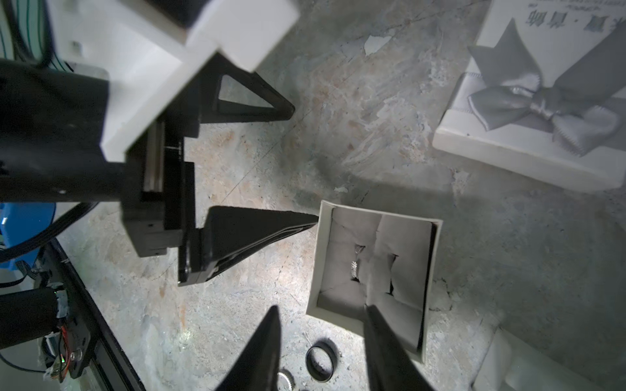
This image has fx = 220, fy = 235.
the white lift-off lid box at (518, 148) vertical offset from gripper line, tool frame ... up by 2.3 inches
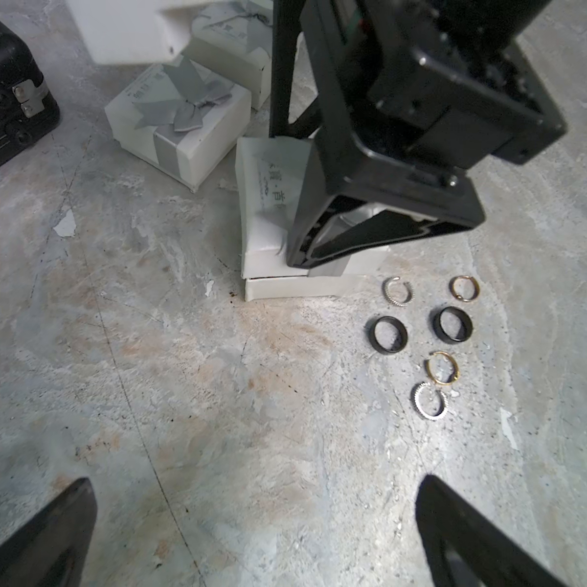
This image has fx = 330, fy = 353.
the grey bow at (182, 113) vertical offset from gripper line, tool frame ... up by 3.6 inches
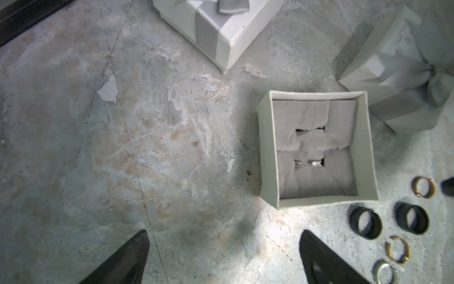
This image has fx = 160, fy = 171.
the box at (361, 151) vertical offset from gripper line, tool frame ... up by 1.2 inches
